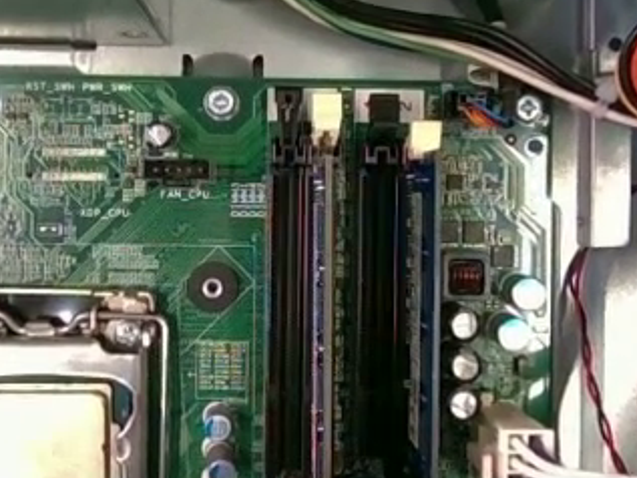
Input: how far between the spot at pixel (220, 229) and the spot at pixel (310, 159)
Measure in metres. A rough figure will do.
Output: Around 0.03 m, point to point.
Input: Need depth of the spot at pixel (220, 229) from the camera. Measure in metres. A rough figure will do.
Output: Its depth is about 0.19 m.
Input: the depth at the spot at pixel (310, 159)? Measure in metres. A rough figure will do.
Output: Somewhere near 0.18 m.
Input: please estimate depth for the spot at pixel (455, 117)
Measure in metres. A rough figure will do.
Output: 0.19 m, roughly.
Input: Depth of the spot at pixel (220, 366) from the viewer? Measure in metres. A rough figure will do.
Output: Maybe 0.19 m.
Input: Compute the depth of the spot at pixel (248, 254) in camera coordinates. Measure in metres. A rough figure will do.
Output: Roughly 0.19 m from the viewpoint.
